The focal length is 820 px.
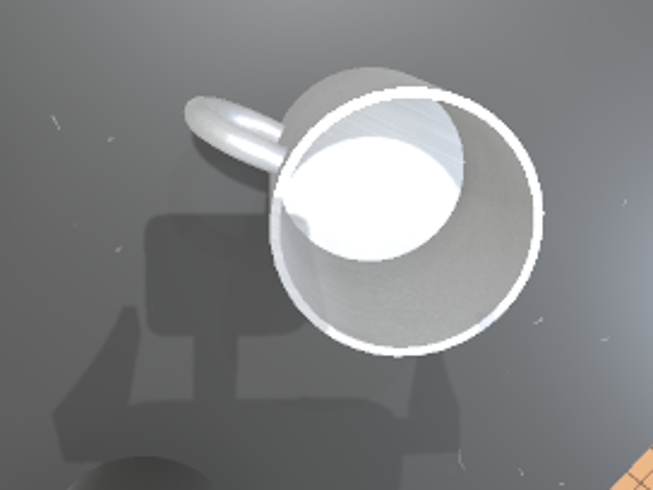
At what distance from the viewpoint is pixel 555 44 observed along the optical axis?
0.360 meters

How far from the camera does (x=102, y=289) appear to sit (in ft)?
1.237

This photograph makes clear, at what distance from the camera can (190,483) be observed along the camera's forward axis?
0.391 metres

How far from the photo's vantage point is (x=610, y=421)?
413 mm

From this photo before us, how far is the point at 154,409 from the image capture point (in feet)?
1.294

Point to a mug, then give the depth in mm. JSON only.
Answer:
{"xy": [390, 207], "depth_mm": 371}

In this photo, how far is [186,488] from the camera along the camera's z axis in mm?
385

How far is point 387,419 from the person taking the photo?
0.404 metres
